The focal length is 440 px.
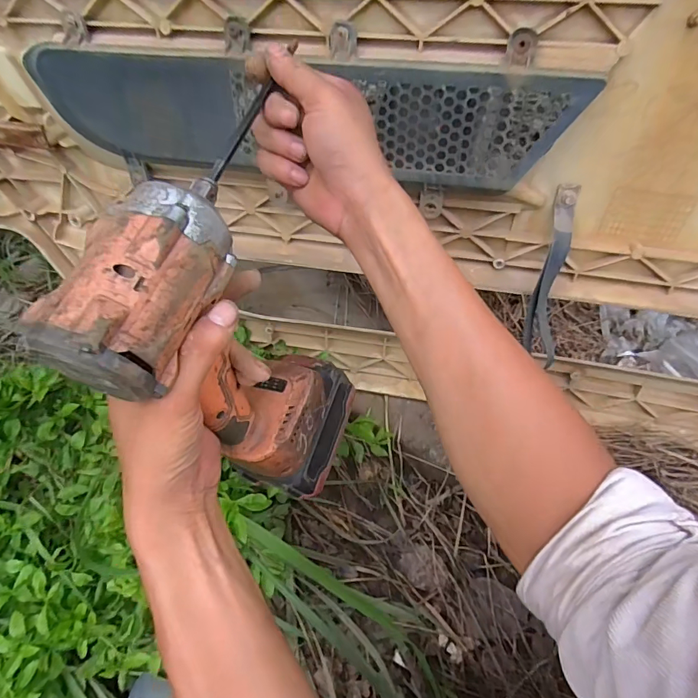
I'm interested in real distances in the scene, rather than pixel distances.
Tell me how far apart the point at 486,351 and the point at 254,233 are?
1.223 feet

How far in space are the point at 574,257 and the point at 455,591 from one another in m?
0.44

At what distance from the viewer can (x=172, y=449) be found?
23.7cm

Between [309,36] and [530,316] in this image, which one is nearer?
[309,36]

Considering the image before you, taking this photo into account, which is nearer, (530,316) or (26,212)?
(530,316)

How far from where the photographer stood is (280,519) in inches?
24.04

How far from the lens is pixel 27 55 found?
0.45 metres

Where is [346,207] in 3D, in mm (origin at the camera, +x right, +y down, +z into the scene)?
(-2, -93, 289)

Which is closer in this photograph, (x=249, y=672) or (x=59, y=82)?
(x=249, y=672)

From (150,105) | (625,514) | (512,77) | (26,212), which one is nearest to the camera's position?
(625,514)

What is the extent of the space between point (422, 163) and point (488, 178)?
0.07 meters

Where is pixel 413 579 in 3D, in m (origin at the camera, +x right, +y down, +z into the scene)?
(0.088, 0.316, 0.604)

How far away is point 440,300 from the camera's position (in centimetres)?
27.5

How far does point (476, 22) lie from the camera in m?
0.38

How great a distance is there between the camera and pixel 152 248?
0.21 metres

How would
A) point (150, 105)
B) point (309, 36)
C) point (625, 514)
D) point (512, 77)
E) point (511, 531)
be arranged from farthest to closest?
point (150, 105)
point (309, 36)
point (512, 77)
point (511, 531)
point (625, 514)

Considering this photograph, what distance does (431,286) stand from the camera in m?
0.28

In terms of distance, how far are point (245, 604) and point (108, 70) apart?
19.64 inches

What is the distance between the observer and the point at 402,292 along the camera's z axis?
287 mm

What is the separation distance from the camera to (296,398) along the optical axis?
34.2cm

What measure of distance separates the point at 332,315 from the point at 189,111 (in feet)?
1.24

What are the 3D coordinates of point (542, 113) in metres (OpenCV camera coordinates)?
(0.168, -0.205, 0.382)

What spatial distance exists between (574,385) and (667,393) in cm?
11.2
